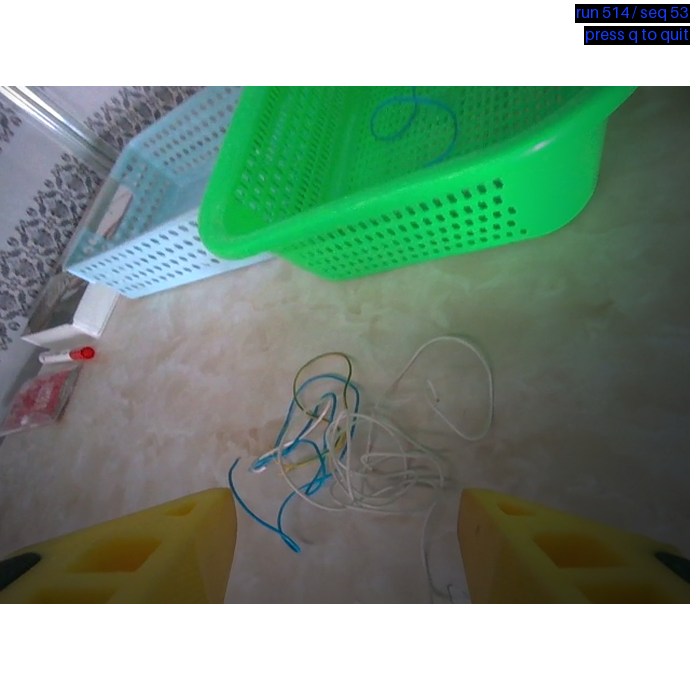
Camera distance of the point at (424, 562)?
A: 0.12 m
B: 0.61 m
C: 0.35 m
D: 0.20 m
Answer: D
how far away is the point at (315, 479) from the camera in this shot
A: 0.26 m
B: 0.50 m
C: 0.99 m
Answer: A
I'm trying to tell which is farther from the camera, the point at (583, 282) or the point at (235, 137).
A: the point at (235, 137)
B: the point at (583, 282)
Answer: A
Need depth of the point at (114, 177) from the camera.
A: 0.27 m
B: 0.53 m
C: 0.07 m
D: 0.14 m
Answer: B
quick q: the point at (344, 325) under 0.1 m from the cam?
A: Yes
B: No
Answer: B
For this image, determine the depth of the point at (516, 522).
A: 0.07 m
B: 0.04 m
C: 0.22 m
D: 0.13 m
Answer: A
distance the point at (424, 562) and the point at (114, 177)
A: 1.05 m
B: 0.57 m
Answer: B
